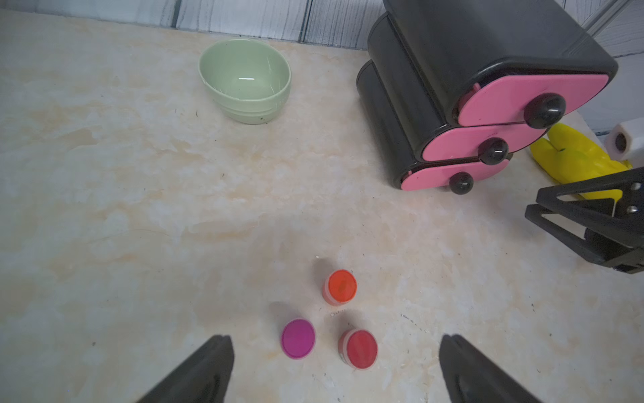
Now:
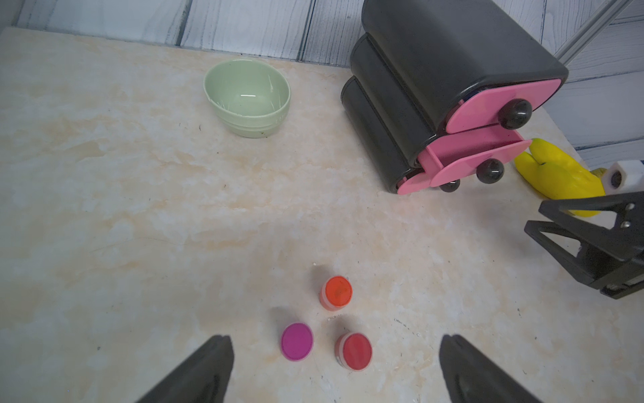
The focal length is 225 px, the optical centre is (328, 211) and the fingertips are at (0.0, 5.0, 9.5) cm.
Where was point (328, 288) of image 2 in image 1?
[331, 282]
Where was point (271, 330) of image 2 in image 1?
[271, 326]
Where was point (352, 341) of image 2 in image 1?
[356, 338]
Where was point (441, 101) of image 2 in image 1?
[452, 84]
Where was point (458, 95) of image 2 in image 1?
[472, 77]
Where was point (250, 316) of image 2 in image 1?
[250, 311]
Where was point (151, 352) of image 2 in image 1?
[148, 348]
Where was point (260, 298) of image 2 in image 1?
[260, 292]
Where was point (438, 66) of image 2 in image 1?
[452, 46]
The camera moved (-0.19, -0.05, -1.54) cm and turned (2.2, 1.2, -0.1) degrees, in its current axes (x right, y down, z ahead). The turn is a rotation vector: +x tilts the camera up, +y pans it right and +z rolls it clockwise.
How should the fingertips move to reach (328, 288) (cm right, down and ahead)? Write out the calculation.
Same point in image 1: (331, 282)
Lens distortion: small
With the camera's turn undone = (331, 282) rotated by (-2.2, -1.2, 0.1) degrees = (326, 292)
Shift in y = 292 − 288 = 4 px, too small to triangulate
Estimated depth ≈ 24.2 cm
Right of the camera ≈ 0.0 cm
Down from the camera ≈ 7.7 cm
From the fingertips = (right, down, depth) − fingertips = (0.0, 7.7, 24.2) − (0.0, 5.0, 9.5) = (0.0, 2.7, 14.7) cm
If I closed now, would that point be between the fingertips? no
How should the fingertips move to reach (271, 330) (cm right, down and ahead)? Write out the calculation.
Same point in image 1: (271, 326)
Lens distortion: small
With the camera's turn undone = (271, 326) rotated by (-2.2, -1.2, 0.1) degrees = (264, 338)
Shift in y = 338 − 330 = 8 px, too small to triangulate
Estimated depth ≈ 24.0 cm
Right of the camera ≈ -6.1 cm
Down from the camera ≈ 11.9 cm
From the fingertips = (right, down, depth) − fingertips = (-6.1, 11.9, 24.0) − (0.0, 5.0, 9.5) = (-6.1, 6.9, 14.5) cm
If I closed now, would that point be between the fingertips? no
